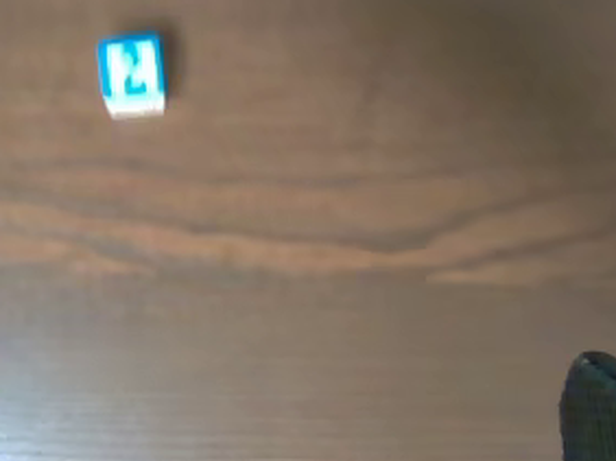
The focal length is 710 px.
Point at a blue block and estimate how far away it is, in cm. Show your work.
Pixel: (132, 53)
Edges: (128, 36), (136, 115)
Apparent span = √((136 − 128)² + (115 − 36)²) = 79 px
True span ≈ 3.9 cm
Distance = focal length × true span ÷ apparent span = 710 × 3.9 ÷ 79 = 35.1 cm
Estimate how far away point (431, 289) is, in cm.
36.1
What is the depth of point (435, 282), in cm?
36.2
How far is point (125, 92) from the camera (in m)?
0.341
